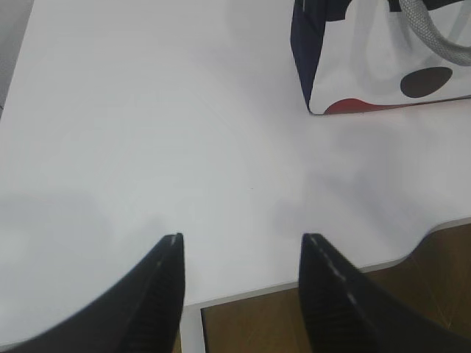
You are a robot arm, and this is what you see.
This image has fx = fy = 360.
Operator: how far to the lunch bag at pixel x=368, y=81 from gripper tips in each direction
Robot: 5.1 inches right, then 0.9 inches up, then 11.0 inches forward
